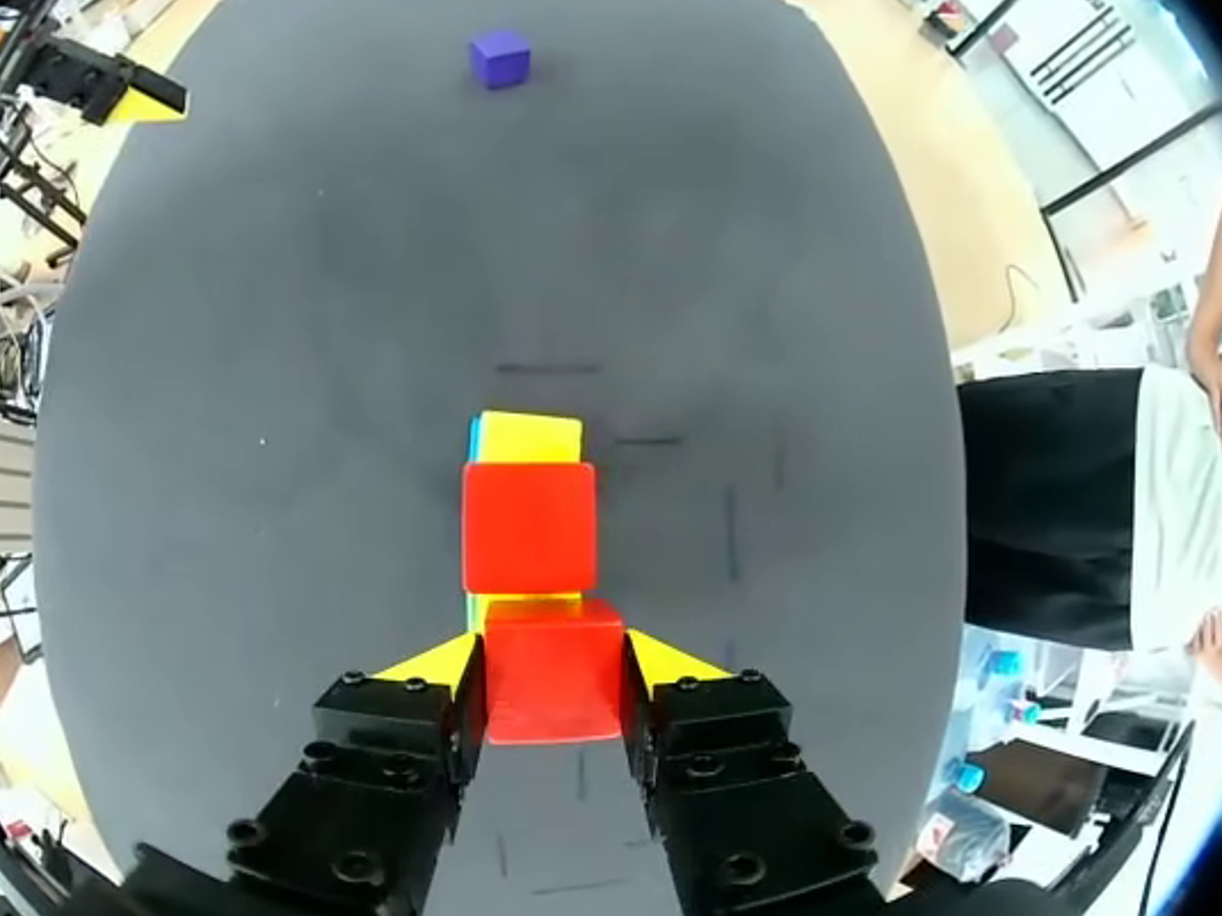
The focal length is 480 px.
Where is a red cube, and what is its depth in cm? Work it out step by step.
Location: (528, 515)
Opposite edges: (464, 528), (595, 528)
Span in pixels = 595 - 464 = 131 px
Actual span ≈ 2.9 cm
Depth = focal length * actual span / span in pixels = 480 * 2.9 / 131 = 10.6 cm
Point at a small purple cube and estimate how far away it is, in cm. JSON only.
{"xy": [499, 55], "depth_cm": 21.9}
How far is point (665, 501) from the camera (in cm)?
23.6
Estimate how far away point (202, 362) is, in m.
0.206
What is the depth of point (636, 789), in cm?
21.9
